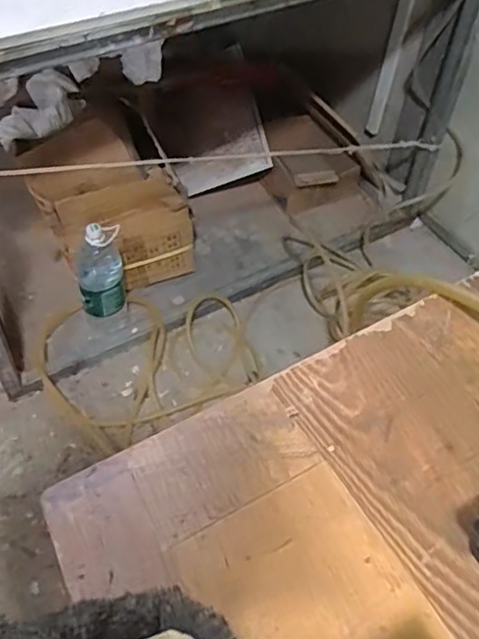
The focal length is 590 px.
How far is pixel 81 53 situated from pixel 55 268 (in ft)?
2.500

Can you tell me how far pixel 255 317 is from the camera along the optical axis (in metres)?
1.603

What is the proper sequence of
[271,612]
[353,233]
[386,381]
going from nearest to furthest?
[271,612]
[386,381]
[353,233]

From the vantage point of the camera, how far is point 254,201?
174.0 cm

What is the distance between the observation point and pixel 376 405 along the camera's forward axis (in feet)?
1.437

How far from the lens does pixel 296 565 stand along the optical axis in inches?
14.55

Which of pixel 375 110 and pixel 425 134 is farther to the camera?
pixel 375 110

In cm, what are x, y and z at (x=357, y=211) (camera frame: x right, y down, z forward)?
(36.7, -34.3, 185.8)

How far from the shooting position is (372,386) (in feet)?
1.471

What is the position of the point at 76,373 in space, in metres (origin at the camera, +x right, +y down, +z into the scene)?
(-0.369, 0.117, 1.353)

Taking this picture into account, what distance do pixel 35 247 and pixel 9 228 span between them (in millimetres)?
97

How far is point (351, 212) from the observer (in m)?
1.860

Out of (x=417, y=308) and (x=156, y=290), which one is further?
(x=156, y=290)

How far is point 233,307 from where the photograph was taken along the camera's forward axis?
1500mm

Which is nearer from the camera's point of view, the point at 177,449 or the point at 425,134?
the point at 177,449

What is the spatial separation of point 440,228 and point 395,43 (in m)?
0.550

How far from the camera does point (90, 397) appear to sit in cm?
135.8

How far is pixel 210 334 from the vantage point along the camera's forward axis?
1492mm

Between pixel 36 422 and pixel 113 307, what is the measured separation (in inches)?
11.71

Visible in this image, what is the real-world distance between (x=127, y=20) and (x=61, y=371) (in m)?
0.809

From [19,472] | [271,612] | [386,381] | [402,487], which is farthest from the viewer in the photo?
[19,472]

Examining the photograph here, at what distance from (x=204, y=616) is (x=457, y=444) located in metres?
0.235

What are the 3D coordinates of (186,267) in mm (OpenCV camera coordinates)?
(-140, -139, 1548)
